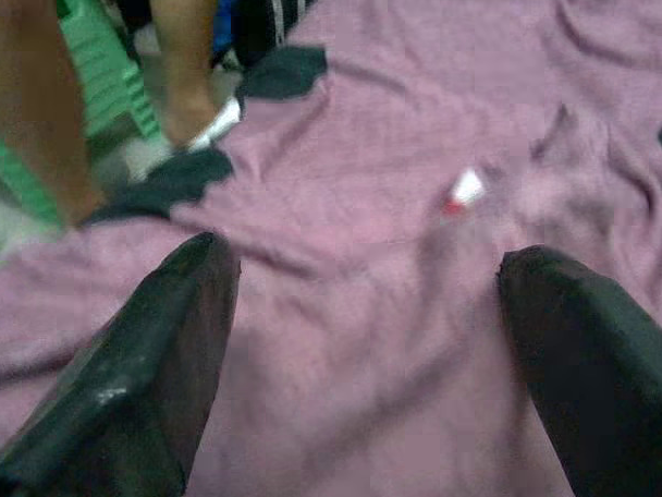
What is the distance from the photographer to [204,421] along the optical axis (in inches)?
3.14

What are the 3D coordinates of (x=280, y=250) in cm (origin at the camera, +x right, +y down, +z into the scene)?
(-2.2, 0.1, 19.6)

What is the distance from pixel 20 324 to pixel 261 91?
8.85 inches

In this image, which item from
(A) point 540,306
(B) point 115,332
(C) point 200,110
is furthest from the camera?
(C) point 200,110

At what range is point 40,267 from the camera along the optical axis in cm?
20.4

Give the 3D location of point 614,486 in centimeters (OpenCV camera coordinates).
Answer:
(4.1, 3.4, 6.5)

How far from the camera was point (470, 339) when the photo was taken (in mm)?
104

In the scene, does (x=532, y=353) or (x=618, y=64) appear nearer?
(x=532, y=353)

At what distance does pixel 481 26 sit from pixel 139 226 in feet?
1.077

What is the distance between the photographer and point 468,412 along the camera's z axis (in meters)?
0.102

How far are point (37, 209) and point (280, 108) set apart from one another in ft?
2.407

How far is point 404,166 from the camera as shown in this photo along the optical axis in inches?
9.63

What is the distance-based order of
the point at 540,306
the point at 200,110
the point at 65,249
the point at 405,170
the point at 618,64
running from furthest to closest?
the point at 200,110, the point at 618,64, the point at 405,170, the point at 65,249, the point at 540,306

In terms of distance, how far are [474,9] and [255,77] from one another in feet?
0.704

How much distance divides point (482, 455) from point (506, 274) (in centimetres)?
4.1

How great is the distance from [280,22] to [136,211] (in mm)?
959

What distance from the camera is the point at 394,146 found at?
26.1 centimetres

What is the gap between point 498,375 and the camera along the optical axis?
0.102m

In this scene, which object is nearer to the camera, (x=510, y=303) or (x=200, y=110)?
(x=510, y=303)

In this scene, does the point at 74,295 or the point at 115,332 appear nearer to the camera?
the point at 115,332

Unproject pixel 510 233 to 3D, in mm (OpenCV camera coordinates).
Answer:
(49, -4, 120)

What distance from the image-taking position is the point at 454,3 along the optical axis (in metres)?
0.409

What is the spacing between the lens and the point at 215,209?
21.7 cm
